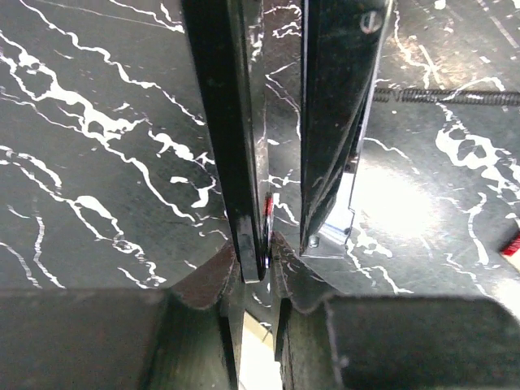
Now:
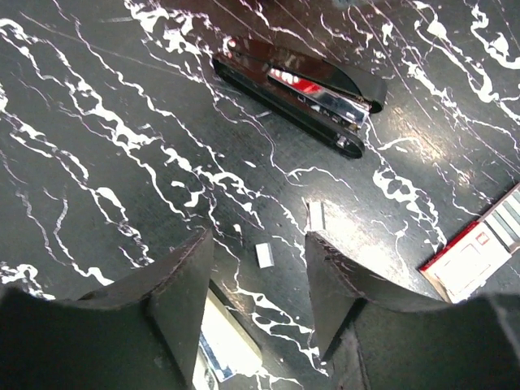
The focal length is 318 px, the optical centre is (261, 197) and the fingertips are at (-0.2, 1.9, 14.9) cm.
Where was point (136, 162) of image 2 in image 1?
[119, 158]
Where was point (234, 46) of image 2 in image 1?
out of view
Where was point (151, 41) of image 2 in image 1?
out of view
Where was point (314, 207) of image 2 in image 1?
[361, 189]
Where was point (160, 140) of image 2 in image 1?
[146, 124]
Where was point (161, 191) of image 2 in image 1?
[159, 192]
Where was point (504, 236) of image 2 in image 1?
out of view
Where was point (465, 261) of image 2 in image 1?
out of view
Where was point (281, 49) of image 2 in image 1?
out of view
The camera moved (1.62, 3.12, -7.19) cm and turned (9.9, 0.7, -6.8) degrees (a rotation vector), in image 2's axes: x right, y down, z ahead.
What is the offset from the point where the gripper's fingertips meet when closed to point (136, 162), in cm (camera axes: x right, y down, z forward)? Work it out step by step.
Match in image 1: (119, 158)
Lens distortion: small
Corrected for the turn = (119, 158) rotated by (-9.9, -0.7, 6.8) degrees = (118, 196)
Disparity in y = 196 - 162 = 34 px
Pixels from centre = 196 - 197 = -1 px
Depth = (focal length * move down - pixels from centre * move ahead) / disparity = (318 * 3.12 - (-1) * (-7.19)) / 34 = (992.16 - 7.19) / 34 = 984.97 / 34 = 29.0 cm
Right of the camera = (x - centre x) * depth / focal length = (136 - 261) * 29.0 / 318 = -11.4 cm
Down from the camera = (y - centre y) * depth / focal length = (162 - 197) * 29.0 / 318 = -3.2 cm
From the fingertips = (right, down, depth) - fingertips = (-11.4, -3.2, 29.0) - (-0.2, 1.9, 14.9) = (-11.2, -5.1, 14.1) cm
Would closing now pinch that exact spot? no
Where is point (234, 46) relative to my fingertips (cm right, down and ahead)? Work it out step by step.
Match in image 1: out of view, so can't triangulate
Depth by eye ≈ 28.8 cm
Right of the camera = (x - centre x) * depth / focal length = (234 - 261) * 28.8 / 318 = -2.4 cm
Down from the camera = (y - centre y) * depth / focal length = (46 - 197) * 28.8 / 318 = -13.7 cm
From the fingertips = (right, down, depth) - fingertips = (-2.4, -13.7, 28.8) - (-0.2, 1.9, 14.9) = (-2.2, -15.6, 13.9) cm
Would closing now pinch that exact spot? no
